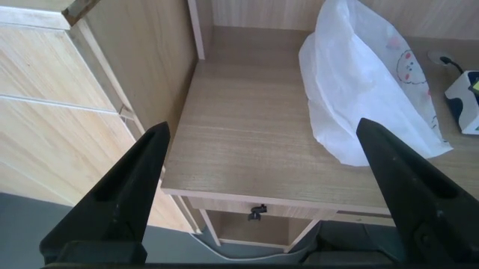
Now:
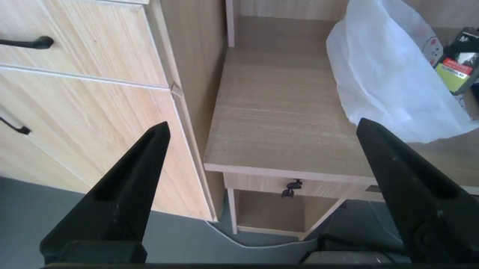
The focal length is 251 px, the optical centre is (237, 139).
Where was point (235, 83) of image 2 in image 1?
[202, 99]
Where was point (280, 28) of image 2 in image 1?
[254, 38]
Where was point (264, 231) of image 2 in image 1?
[247, 243]
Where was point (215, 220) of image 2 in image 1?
[199, 232]
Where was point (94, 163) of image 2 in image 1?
[63, 178]
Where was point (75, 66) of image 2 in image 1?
[16, 88]
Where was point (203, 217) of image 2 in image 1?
[184, 229]
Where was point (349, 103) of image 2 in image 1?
[317, 122]
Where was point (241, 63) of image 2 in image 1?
[210, 78]
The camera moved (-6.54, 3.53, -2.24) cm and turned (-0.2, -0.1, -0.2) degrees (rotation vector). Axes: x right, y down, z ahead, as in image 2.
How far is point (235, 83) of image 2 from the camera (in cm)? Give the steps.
Match in image 1: (202, 99)
Lens distortion: small
With the camera's turn undone = (202, 99) rotated by (0.2, 0.1, 0.2) degrees = (203, 98)
Parallax in x = 203 - 235 = -32 px
Pixels from centre = 203 - 237 = -34 px
Depth = (focal length * move right - pixels from centre * move ahead) / parallax = (251 * (-6.54) - (-34) * (-2.24)) / (-32) = (-1641.54 - 76.16) / (-32) = -1717.7 / (-32) = 53.7 cm
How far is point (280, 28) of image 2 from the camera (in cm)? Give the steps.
Match in image 1: (254, 38)
Lens distortion: small
With the camera's turn undone = (254, 38) rotated by (0.2, 0.1, 0.2) degrees = (255, 37)
Parallax in x = 255 - 280 = -25 px
Pixels from centre = 255 - 237 = 18 px
Depth = (focal length * move right - pixels from centre * move ahead) / parallax = (251 * (-6.54) - 18 * (-2.24)) / (-25) = (-1641.54 - (-40.32)) / (-25) = -1601.22 / (-25) = 64.0 cm
